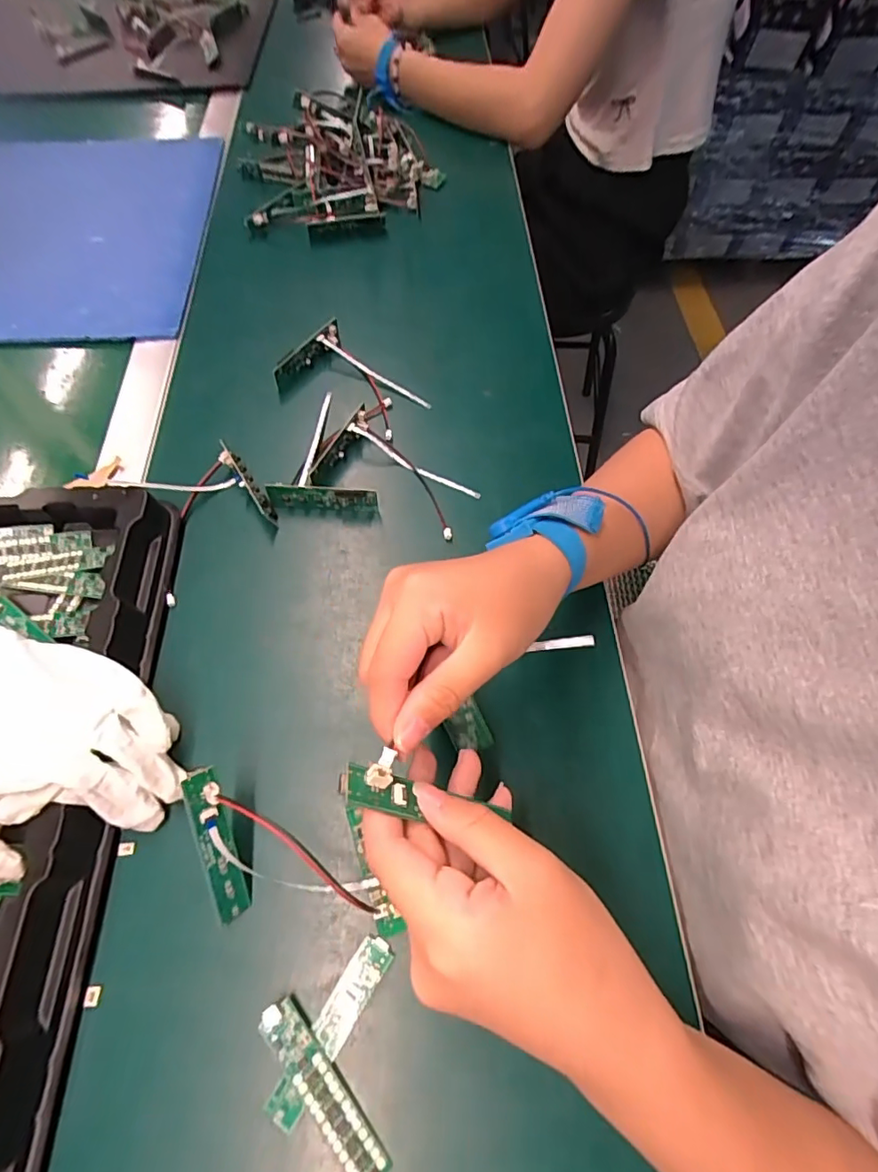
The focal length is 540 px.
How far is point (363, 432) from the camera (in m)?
0.411
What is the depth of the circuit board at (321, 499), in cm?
40.4
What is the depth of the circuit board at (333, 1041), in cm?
26.6
